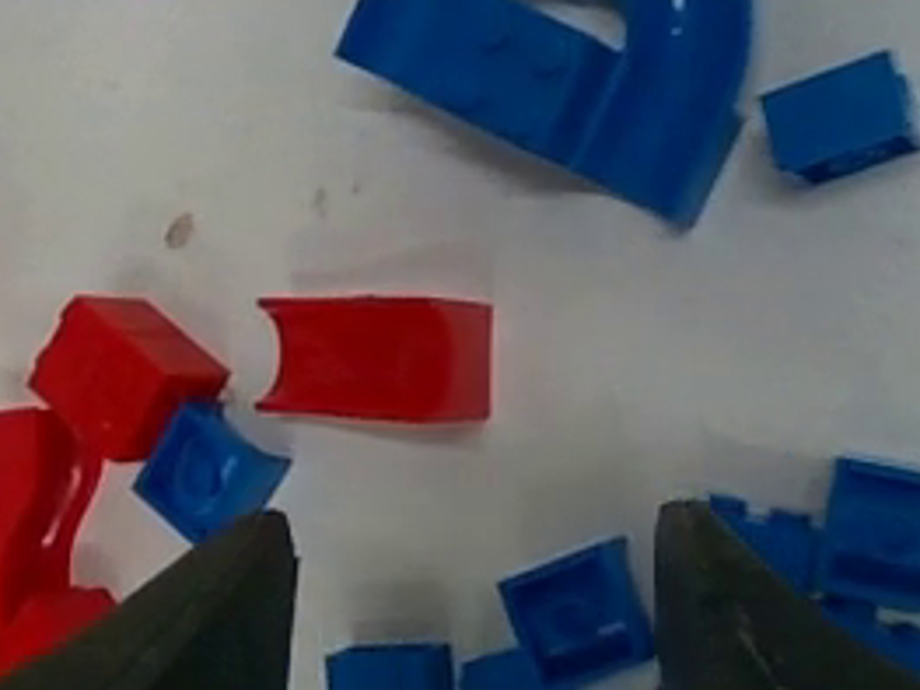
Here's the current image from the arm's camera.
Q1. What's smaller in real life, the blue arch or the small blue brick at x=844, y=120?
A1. small blue brick

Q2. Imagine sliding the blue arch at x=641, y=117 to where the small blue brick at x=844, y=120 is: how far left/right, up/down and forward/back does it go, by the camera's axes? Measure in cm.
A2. right: 2.1; down: 0.3; back: 1.4

